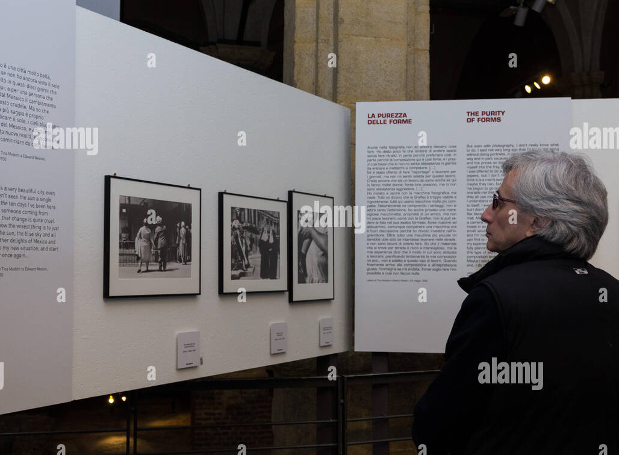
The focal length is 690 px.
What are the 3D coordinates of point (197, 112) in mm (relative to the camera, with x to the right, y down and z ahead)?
(-699, -719, 4379)

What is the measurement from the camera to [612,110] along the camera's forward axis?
515 cm

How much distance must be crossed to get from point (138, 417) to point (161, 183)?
11.3m

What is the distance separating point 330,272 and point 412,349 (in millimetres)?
867

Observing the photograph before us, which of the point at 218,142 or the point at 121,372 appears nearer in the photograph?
the point at 121,372

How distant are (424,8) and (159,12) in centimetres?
1210

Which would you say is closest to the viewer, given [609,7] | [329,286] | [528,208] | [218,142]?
[528,208]

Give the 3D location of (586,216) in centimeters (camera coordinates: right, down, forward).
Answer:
(91, -4, 224)

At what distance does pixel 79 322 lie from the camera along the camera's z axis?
3.60 metres

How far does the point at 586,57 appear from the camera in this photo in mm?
13477

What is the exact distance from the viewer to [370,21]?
622 cm

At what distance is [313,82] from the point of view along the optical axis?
6.18 metres

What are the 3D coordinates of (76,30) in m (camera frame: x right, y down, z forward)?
(-1.22, -1.03, 3.69)

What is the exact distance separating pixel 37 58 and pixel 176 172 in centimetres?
104

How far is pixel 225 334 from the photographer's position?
4497mm

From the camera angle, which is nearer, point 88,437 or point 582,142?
point 582,142

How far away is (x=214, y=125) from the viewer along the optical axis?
14.7 feet

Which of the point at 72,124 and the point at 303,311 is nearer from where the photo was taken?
the point at 72,124

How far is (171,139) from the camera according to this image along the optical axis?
4.18 meters

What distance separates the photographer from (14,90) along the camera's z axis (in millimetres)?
3367

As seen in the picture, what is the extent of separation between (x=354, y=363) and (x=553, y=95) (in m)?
15.8

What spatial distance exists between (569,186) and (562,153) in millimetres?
166

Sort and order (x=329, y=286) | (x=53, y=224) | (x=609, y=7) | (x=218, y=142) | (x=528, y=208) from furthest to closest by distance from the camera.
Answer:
(x=609, y=7), (x=329, y=286), (x=218, y=142), (x=53, y=224), (x=528, y=208)
